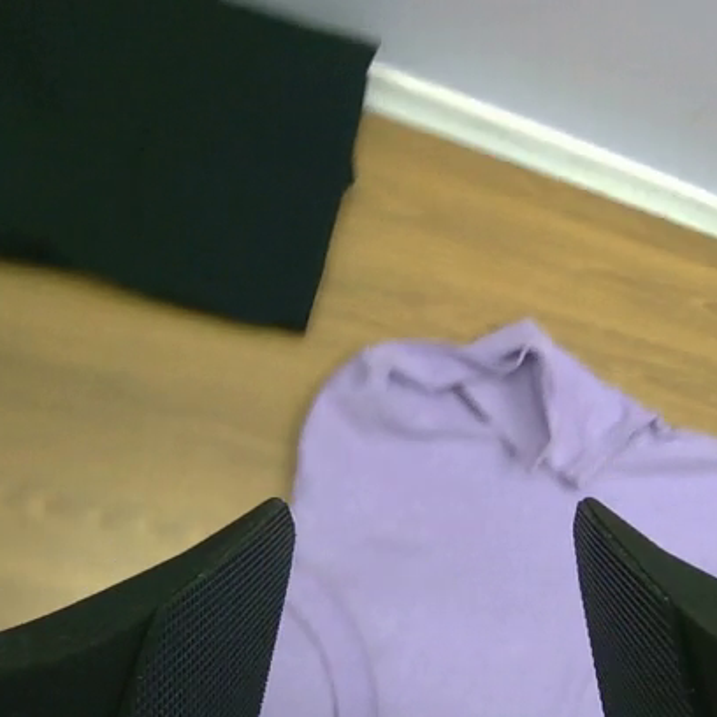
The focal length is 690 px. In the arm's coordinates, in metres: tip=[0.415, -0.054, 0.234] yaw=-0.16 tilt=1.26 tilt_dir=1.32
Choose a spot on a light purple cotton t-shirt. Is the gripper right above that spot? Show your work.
Light purple cotton t-shirt: at (431, 712)
Going straight down, the gripper lands at: (321, 610)
Gap right in the image ~ 0.060 m
Gap up in the image ~ -0.050 m
Image right, in the arm's axes = (cos(yaw), sin(yaw)) = (cos(-0.16), sin(-0.16)) = (0.987, -0.159)
Image up, in the arm's axes = (-sin(yaw), cos(yaw)) = (0.159, 0.987)
Move = gap right * image right + gap up * image up = 0.060 * (0.987, -0.159) + (-0.050) * (0.159, 0.987) = (0.051, -0.059) m
New position = tip + move = (0.415, -0.054) + (0.051, -0.059) = (0.466, -0.113) m
Distance to move = sqrt(0.051**2 + (-0.059)**2) = 0.078 m
Lined up (within 0.02 m)? 0.078 >= 0.02, so no
